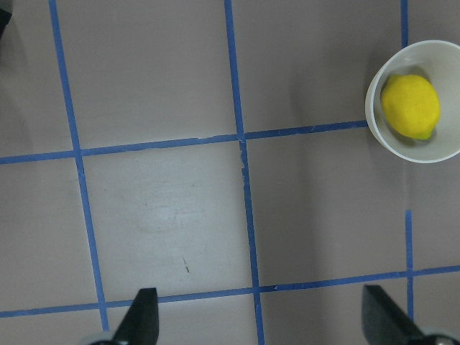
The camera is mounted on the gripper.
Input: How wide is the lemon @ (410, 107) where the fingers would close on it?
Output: That'd be about 3.0 inches.
